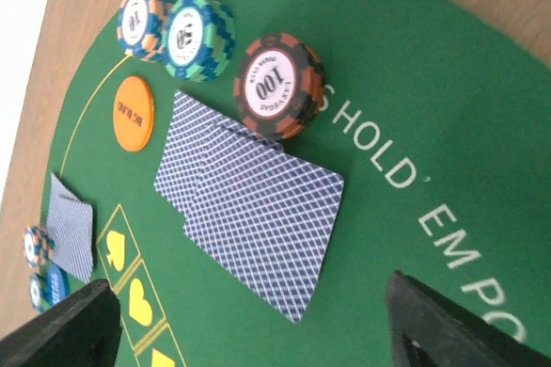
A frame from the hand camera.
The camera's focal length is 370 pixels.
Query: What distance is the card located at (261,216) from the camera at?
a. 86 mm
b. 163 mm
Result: b
